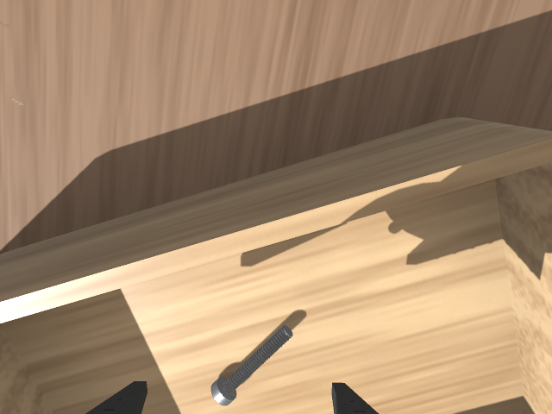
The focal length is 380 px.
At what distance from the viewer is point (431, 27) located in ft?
0.446

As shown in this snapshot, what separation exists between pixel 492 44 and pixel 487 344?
0.418ft

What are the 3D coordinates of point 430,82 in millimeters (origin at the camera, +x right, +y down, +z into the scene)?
(57, -46, 141)

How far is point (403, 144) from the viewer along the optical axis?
0.127 metres

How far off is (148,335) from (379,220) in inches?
4.36

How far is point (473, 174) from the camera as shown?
92 mm

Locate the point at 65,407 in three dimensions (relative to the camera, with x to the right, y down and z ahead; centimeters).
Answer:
(-9.8, 9.3, 17.8)

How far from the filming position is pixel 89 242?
5.10 inches

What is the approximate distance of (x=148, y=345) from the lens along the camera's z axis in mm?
169

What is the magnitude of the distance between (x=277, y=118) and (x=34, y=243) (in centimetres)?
11.0

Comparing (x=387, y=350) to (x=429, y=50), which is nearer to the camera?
(x=429, y=50)

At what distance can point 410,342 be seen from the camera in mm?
172

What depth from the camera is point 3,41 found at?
0.438 ft

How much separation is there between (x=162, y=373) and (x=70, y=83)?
127 millimetres

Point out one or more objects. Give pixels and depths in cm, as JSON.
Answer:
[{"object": "bolt", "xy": [262, 354], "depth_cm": 16.3}, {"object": "bin", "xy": [340, 291], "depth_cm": 16.3}]

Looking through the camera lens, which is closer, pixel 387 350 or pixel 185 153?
pixel 185 153

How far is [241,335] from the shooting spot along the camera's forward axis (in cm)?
16.8
